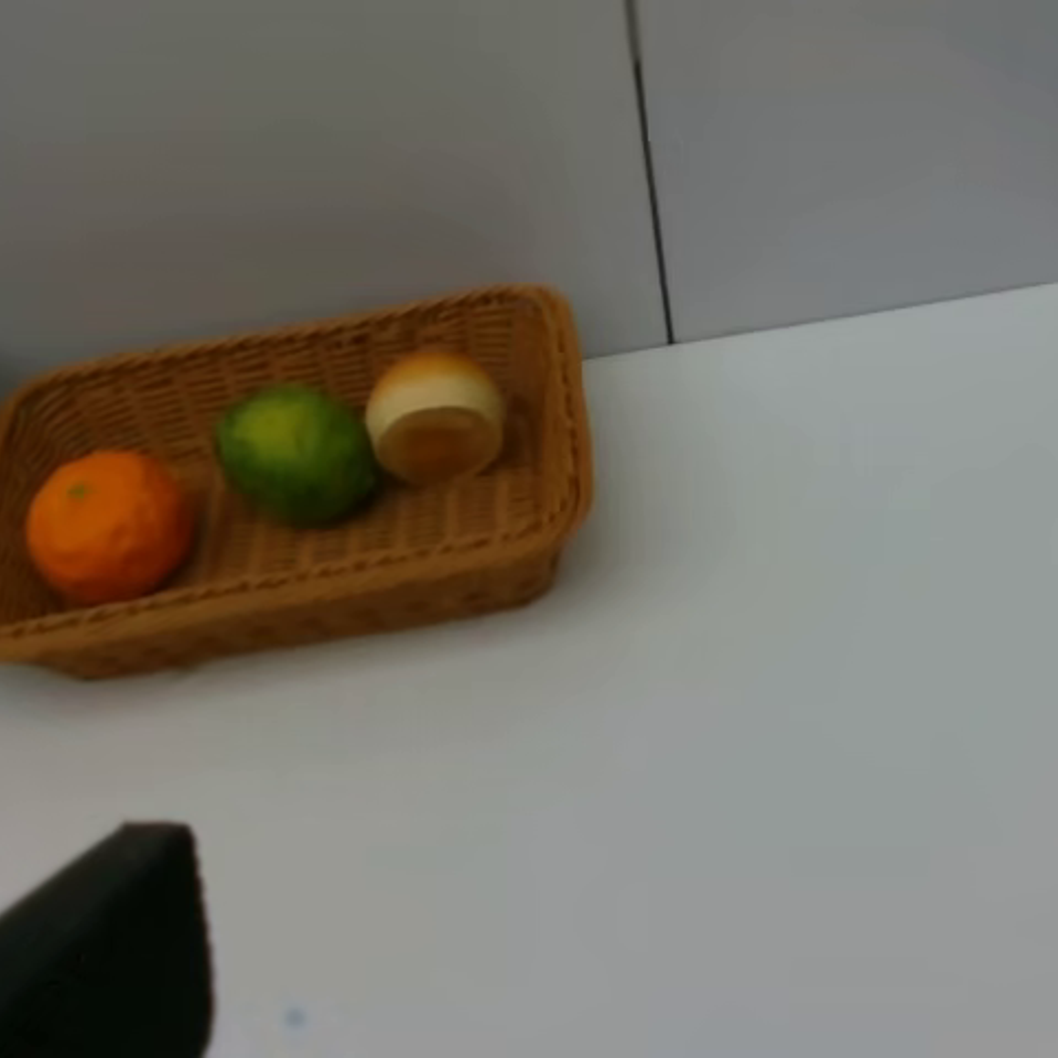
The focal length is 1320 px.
The distance between the camera and the orange near x=111, y=516 comes out to 63.7 centimeters.
The distance between the camera and the green fruit near x=292, y=450 comes out to 63.7 centimeters.
The distance between the camera and the tan basket near x=463, y=549 comes out to 57.0 centimeters.
Measured across, the green fruit near x=292, y=450 comes to 6.7 centimeters.
